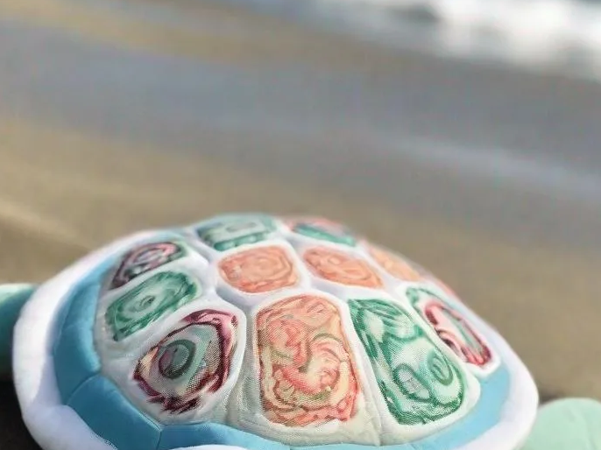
**Question:** Where along the depth axis is the turtle shell at (265, 365), counting from the camera? In inches, please.
**Answer:** Roughly 24.5 inches.

